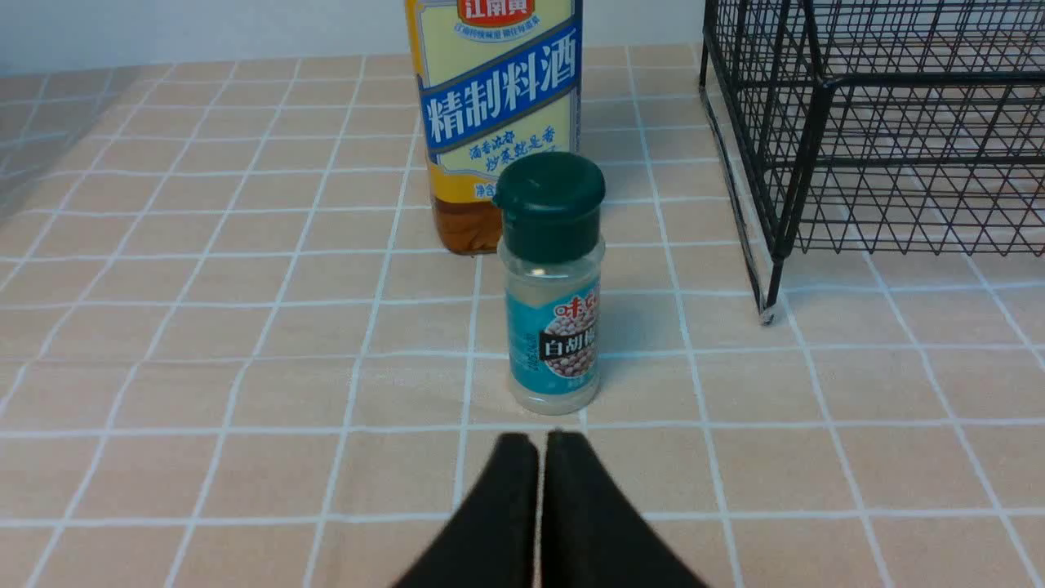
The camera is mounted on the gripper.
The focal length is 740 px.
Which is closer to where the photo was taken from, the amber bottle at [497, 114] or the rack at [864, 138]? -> Going with the amber bottle.
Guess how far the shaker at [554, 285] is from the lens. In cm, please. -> 25.3 cm from the camera.
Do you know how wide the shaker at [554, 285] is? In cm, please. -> roughly 3.3 cm
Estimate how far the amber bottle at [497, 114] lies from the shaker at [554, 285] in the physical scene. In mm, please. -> Just about 113 mm.
